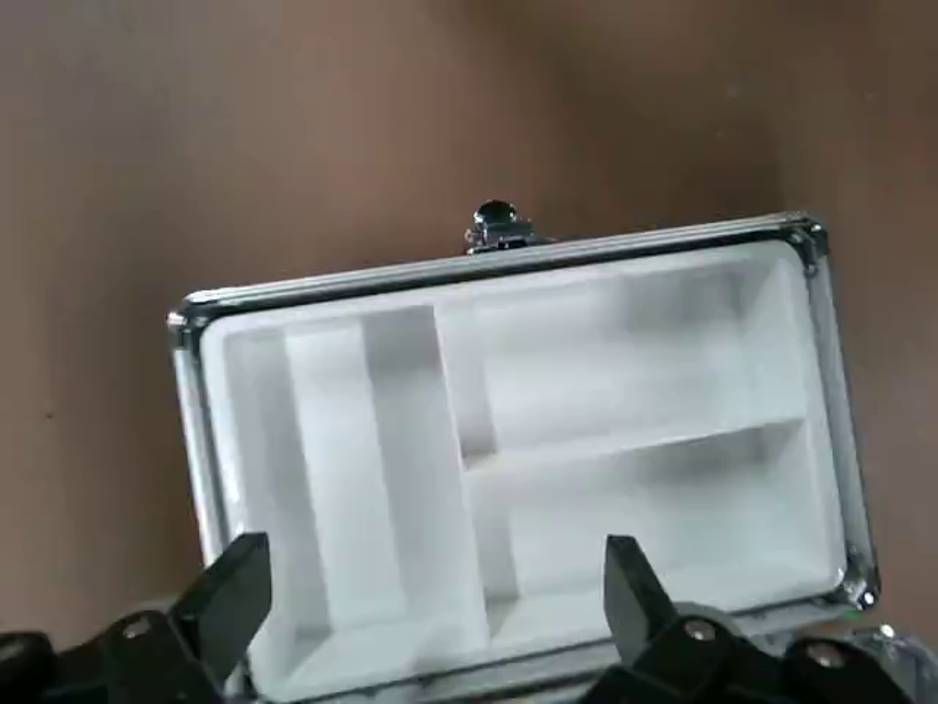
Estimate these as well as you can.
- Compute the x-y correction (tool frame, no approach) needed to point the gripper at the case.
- 0.7 centimeters left; 0.9 centimeters up
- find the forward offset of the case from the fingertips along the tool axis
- around 8.5 centimeters
